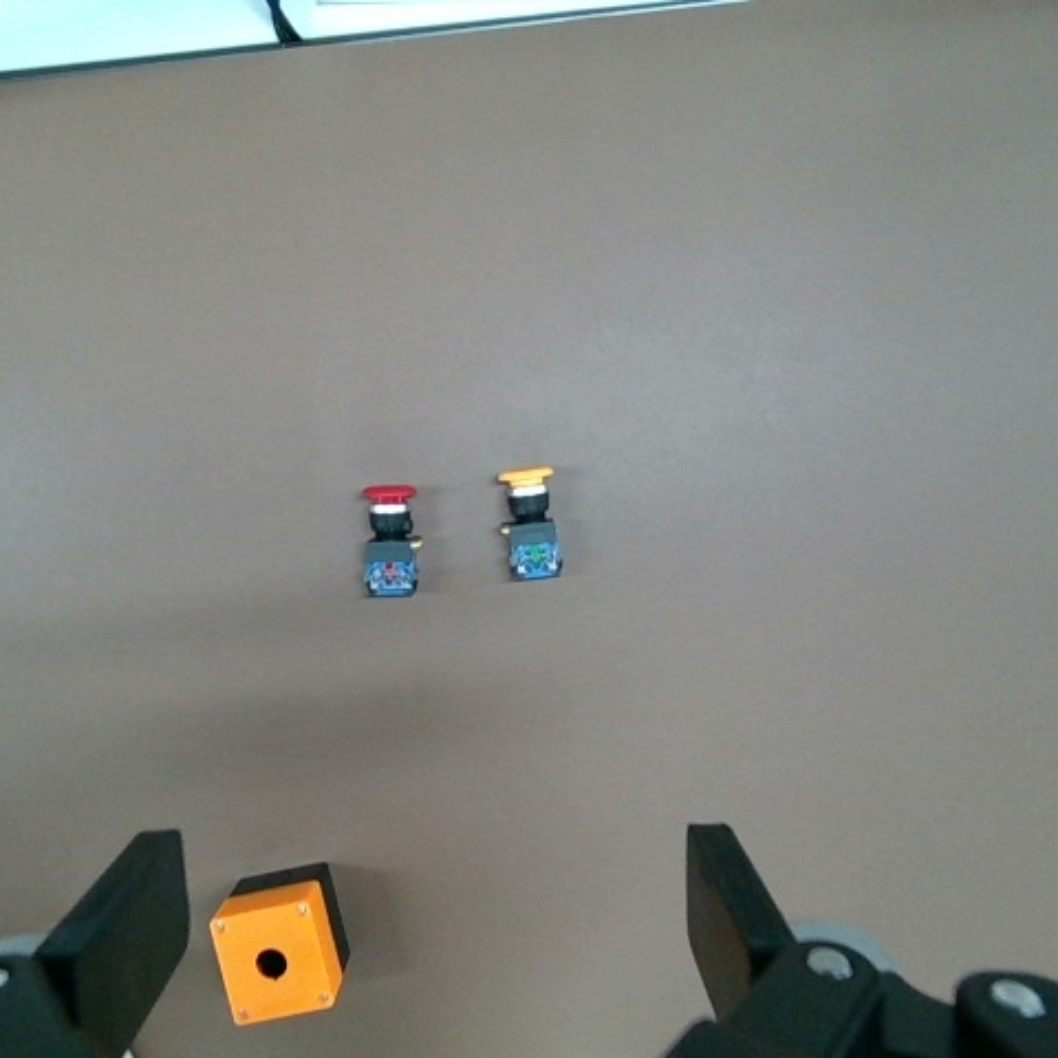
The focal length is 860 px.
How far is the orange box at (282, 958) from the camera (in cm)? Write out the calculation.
Actual span ≈ 9.3 cm
Edge pixels: (266, 876), (294, 1012)
Apparent span = √((294 − 266)² + (1012 − 876)²) = 139 px
Distance = focal length × actual span / apparent span = 860 × 9.3 / 139 = 57.5 cm
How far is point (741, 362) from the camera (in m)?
0.609
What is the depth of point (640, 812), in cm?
62.8
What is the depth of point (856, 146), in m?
0.596
